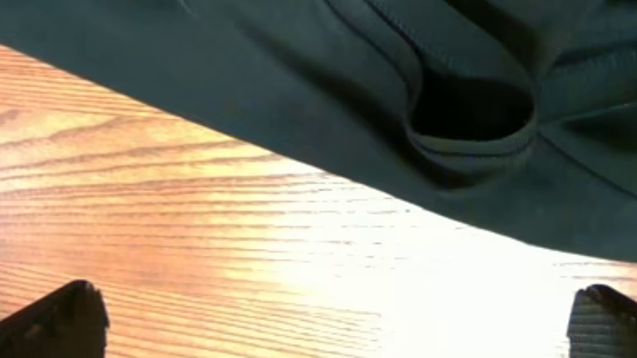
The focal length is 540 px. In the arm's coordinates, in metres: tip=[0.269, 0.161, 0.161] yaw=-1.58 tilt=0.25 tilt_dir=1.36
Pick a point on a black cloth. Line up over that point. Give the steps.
Black cloth: at (428, 14)
Spot straight below the gripper: (419, 79)
Gap right in the picture ≈ 0.002 m
Gap up in the picture ≈ 0.026 m
Picture right, in the arm's axes = (cos(yaw), sin(yaw)) = (cos(-1.58), sin(-1.58)) = (-0.009, -1.000)
Picture up, in the arm's axes = (-sin(yaw), cos(yaw)) = (1.000, -0.009)
Move = gap right × picture right + gap up × picture up = 0.002 × (-0.009, -1.000) + 0.026 × (1.000, -0.009) = (0.026, -0.002) m
Goal = tip + move = (0.269, 0.161) + (0.026, -0.002) = (0.295, 0.159) m
Length of the move = √(0.026² + (-0.002)²) = 0.026 m
Lined up to begin with (within 0.02 m)? 0.026 ≥ 0.02, so no
